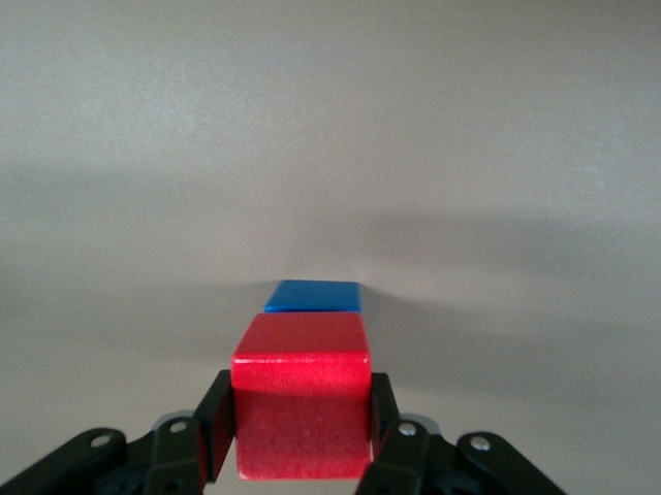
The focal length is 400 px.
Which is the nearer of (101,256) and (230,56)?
(230,56)

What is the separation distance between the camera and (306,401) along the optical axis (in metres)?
0.14

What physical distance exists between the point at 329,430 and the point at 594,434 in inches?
8.24

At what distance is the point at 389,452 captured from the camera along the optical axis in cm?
10.4

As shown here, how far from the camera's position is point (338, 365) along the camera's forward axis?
0.452 feet

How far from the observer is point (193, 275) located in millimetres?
247

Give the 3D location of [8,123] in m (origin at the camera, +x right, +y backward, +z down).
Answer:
(-0.193, -0.236, -0.075)

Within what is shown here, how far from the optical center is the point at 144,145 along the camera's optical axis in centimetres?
23.5

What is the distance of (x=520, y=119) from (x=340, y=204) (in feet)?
0.37

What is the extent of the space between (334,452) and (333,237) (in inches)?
4.94

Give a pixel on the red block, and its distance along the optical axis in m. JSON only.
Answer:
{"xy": [303, 398], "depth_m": 0.139}

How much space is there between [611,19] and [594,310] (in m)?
0.16

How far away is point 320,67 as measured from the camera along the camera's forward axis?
0.730 ft

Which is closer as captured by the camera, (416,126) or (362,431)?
(362,431)

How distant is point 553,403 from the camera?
25.0 centimetres

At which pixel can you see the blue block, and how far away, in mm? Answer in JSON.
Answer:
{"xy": [313, 296], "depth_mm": 209}

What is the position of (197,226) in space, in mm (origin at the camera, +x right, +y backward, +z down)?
(-82, -242, -14)

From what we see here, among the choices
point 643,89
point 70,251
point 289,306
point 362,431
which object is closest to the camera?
point 362,431

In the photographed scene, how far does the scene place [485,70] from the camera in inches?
8.61
